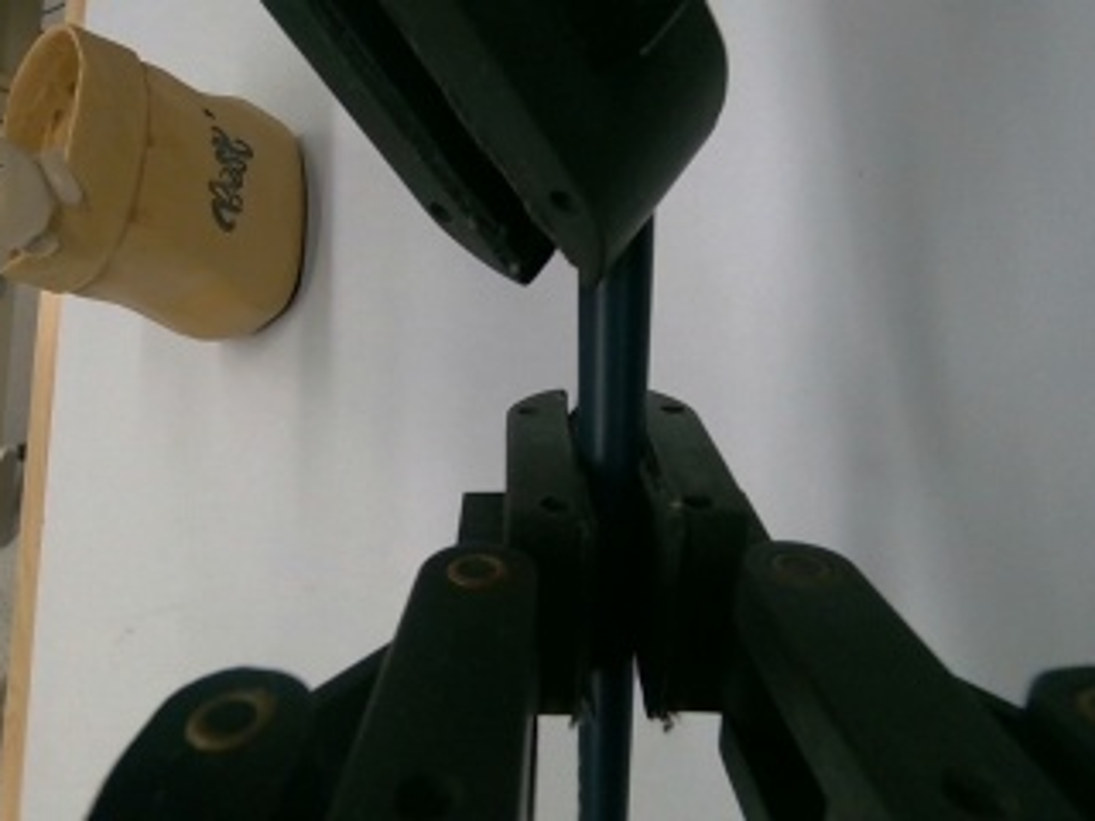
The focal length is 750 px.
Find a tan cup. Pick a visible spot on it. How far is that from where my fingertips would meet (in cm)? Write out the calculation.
Where the fingertips would meet: at (581, 459), depth ≈ 11.4 cm
Tan cup: at (159, 183), depth ≈ 21.6 cm
Forward = object depth − fingertip depth = 21.6 − 11.4 = 10.2 cm
Right of the fingertips ≈ -11.5 cm
Down from the fingertips ≈ -7.4 cm
Straight-line distance = √(forward² + right² + down²) = √(10.2² + (-11.5)² + (-7.4)²) = 17.1 cm
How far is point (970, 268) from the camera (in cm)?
13.1
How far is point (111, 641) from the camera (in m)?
0.318
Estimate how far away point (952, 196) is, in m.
0.133
